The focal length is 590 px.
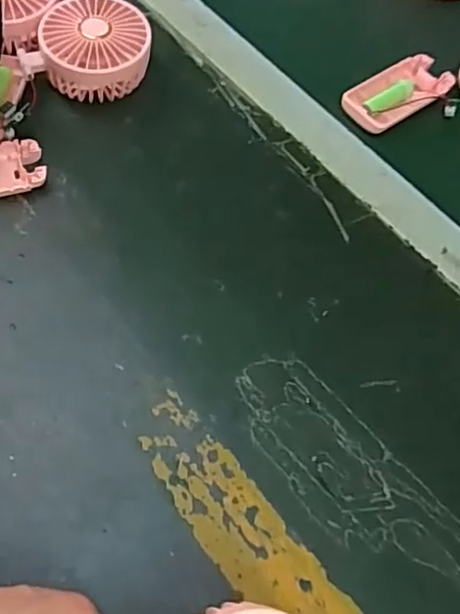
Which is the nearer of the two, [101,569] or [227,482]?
[101,569]

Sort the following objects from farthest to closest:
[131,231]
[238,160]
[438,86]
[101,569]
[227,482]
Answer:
[438,86]
[238,160]
[131,231]
[227,482]
[101,569]

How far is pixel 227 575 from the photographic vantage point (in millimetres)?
338

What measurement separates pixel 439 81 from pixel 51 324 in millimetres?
366

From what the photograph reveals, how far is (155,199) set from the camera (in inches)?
17.19

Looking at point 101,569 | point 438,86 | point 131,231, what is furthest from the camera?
point 438,86

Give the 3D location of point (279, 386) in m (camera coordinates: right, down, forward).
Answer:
(0.028, 0.050, 0.393)

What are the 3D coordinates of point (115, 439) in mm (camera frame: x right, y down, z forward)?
(-72, 81, 357)

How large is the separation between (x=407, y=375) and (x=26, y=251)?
269mm

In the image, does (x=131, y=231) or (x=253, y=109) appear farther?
(x=253, y=109)

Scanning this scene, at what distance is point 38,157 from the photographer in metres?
0.42

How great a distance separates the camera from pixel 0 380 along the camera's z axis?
0.36 metres

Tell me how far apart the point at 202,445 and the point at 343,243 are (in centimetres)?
18.1

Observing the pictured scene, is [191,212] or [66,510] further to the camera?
[191,212]

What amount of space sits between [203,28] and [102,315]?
27.9 cm

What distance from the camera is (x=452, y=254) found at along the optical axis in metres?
0.45

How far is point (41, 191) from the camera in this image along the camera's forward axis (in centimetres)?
42.0

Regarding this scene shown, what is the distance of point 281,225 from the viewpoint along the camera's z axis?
0.45 m

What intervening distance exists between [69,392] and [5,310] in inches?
2.82

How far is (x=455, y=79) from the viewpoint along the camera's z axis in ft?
1.67

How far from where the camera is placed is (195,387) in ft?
1.25

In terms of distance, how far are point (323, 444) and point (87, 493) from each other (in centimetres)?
14.7

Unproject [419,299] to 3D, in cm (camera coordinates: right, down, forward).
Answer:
(12.3, -0.6, 43.3)
